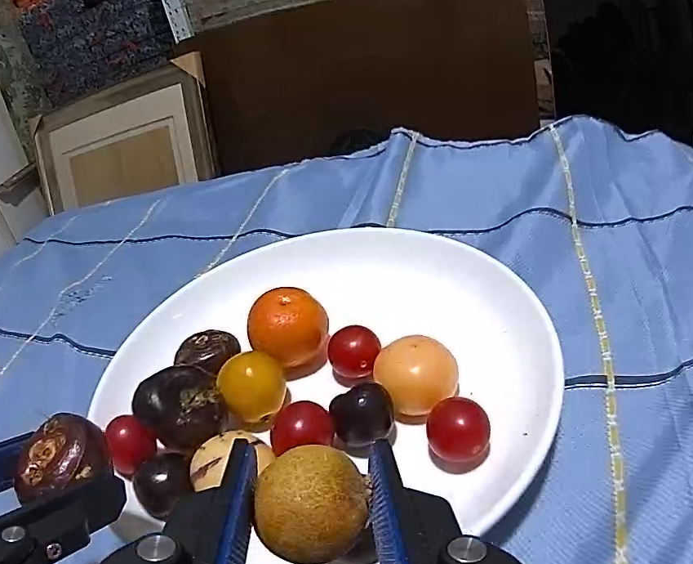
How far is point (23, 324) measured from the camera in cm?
42.6

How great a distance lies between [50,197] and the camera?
141.0cm

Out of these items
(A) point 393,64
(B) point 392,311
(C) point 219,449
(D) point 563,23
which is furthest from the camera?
(A) point 393,64

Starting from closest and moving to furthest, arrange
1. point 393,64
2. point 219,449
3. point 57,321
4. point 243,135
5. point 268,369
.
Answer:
point 219,449 < point 268,369 < point 57,321 < point 393,64 < point 243,135

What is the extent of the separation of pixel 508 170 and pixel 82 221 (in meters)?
0.54

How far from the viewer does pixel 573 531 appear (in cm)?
18.2

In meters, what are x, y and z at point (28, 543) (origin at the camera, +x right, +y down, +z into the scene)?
(-0.081, 0.065, 0.097)

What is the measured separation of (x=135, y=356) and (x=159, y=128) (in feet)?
3.71

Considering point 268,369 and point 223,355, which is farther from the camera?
point 223,355

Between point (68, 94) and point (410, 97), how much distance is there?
110.6 centimetres

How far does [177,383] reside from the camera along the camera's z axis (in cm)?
22.7

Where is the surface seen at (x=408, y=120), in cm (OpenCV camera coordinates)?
(15.5, -39.7, 118.8)

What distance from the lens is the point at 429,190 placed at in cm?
44.6

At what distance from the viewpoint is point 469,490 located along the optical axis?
0.20 m

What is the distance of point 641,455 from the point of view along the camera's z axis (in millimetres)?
199

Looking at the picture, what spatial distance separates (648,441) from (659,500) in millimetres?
40

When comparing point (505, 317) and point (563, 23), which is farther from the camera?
point (563, 23)

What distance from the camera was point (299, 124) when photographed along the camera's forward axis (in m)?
1.24

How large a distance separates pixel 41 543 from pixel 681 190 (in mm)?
485

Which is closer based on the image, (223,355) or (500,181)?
(223,355)

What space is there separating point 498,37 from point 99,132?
1.10 meters

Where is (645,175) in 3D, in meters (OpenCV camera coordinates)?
(0.278, -0.104, 0.403)

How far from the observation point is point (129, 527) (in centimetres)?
19.7
